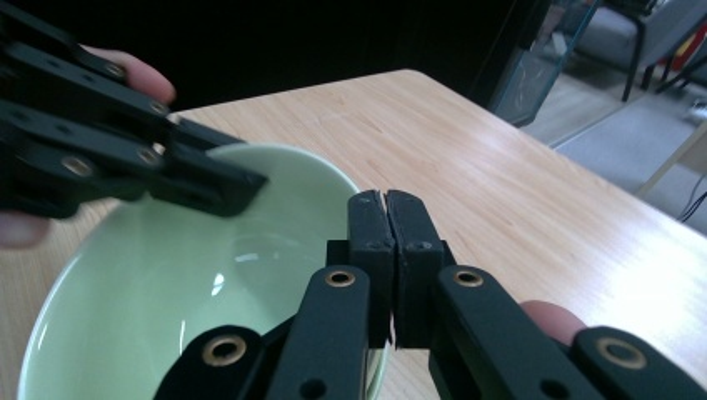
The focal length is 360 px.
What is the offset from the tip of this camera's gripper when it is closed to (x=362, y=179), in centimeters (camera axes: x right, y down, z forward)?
(0.1, -2.6, 24.1)

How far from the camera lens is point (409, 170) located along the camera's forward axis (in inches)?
14.83

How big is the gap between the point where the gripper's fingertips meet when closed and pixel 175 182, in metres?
0.077

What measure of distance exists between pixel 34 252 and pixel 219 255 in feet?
0.541

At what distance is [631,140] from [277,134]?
2.441 metres

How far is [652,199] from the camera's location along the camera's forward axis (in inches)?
60.03

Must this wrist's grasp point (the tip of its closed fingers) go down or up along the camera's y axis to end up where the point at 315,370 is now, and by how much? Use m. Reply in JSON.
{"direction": "down", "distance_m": 0.017}

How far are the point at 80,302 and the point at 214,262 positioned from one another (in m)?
0.056

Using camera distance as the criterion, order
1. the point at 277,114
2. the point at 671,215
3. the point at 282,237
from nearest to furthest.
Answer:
the point at 282,237 → the point at 277,114 → the point at 671,215

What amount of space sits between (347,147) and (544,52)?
59.88 inches

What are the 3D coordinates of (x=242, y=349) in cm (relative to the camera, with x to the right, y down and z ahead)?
(-1.7, 2.3, 5.6)

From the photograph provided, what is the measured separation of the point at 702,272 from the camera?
13.35 inches

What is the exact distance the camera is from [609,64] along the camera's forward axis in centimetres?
262.3

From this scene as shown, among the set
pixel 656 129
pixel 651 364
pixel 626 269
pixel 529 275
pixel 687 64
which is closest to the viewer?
pixel 651 364

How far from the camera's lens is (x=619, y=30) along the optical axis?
2472mm

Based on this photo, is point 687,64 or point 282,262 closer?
point 282,262

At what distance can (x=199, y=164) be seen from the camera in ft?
0.431

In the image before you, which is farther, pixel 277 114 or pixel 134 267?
pixel 277 114

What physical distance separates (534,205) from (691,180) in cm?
192.7

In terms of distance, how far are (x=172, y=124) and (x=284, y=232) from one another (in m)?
0.065

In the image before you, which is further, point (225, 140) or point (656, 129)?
point (656, 129)

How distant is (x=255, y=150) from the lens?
0.472ft

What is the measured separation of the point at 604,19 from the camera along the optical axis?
252.5 centimetres

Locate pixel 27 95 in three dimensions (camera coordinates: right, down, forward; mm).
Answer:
(-110, -35, 122)

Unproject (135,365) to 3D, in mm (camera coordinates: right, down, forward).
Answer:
(-81, 62, 134)

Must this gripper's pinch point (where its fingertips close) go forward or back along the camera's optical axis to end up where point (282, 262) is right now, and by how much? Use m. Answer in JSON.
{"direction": "forward", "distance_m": 0.058}

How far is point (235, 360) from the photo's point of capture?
54 millimetres
